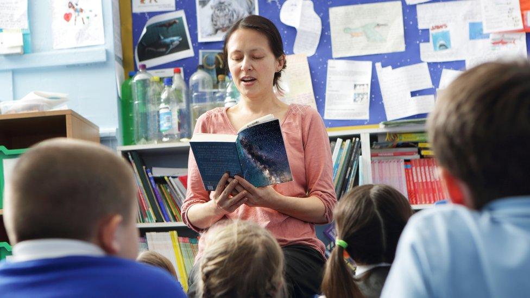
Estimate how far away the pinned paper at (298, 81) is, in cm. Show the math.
Edges: (290, 54), (299, 104)
Physical size ≈ 24.2 cm
Size in pixels = √((299 − 290)² + (104 − 54)²) = 51 px
Focal length ≈ 590 px
Distance from the camera = focal length × physical size ÷ size in pixels = 590 × 24.2 ÷ 51 = 280.0 cm
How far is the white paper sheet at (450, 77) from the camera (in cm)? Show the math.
Edges: (438, 88), (458, 70)
Physical size ≈ 12.7 cm
Size in pixels = √((458 − 438)² + (88 − 70)²) = 27 px
Distance from the camera = focal length × physical size ÷ size in pixels = 590 × 12.7 ÷ 27 = 277.5 cm
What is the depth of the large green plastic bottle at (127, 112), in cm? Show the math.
Edges: (129, 72), (129, 144)
Physical size ≈ 35.7 cm
Size in pixels = 144 − 72 = 72 px
Distance from the camera = focal length × physical size ÷ size in pixels = 590 × 35.7 ÷ 72 = 292.5 cm
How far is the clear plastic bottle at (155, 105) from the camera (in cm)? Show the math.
Edges: (155, 76), (153, 143)
Physical size ≈ 32.7 cm
Size in pixels = √((155 − 153)² + (143 − 76)²) = 67 px
Distance from the camera = focal length × physical size ÷ size in pixels = 590 × 32.7 ÷ 67 = 288.0 cm
